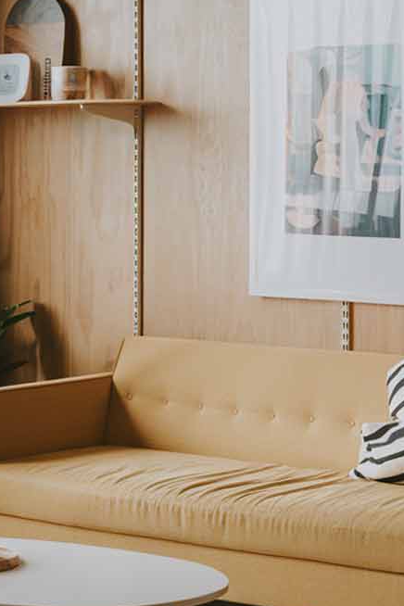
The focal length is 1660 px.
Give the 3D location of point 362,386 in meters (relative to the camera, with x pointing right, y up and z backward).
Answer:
(0.46, -0.24, -4.70)

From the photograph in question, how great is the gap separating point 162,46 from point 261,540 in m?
1.92

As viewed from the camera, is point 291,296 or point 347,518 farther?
point 291,296

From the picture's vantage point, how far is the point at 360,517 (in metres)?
3.97

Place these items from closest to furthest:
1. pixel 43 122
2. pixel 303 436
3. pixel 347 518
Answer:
pixel 347 518, pixel 303 436, pixel 43 122

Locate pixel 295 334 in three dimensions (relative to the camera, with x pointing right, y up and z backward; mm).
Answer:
(287, -96, -5105)

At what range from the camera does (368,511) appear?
13.1 feet

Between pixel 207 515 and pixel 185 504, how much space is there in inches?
3.1

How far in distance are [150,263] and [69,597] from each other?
7.41ft

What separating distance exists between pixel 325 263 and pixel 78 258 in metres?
1.02

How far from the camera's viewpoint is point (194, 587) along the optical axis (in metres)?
3.38

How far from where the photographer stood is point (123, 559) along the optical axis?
12.0 ft

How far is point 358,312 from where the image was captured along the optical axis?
4.97 metres

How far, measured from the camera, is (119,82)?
18.0 ft

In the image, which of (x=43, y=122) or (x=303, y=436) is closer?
(x=303, y=436)

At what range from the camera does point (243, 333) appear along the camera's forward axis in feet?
17.1

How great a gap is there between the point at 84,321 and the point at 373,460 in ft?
5.10

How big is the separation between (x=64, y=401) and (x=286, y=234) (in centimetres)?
85

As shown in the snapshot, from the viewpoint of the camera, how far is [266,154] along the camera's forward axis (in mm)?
5113

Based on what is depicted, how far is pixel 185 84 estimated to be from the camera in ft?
17.5

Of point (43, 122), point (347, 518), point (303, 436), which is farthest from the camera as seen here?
point (43, 122)

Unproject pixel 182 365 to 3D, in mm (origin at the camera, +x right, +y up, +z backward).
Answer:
(-61, -193, -5123)

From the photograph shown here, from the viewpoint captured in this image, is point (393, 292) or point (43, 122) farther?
point (43, 122)
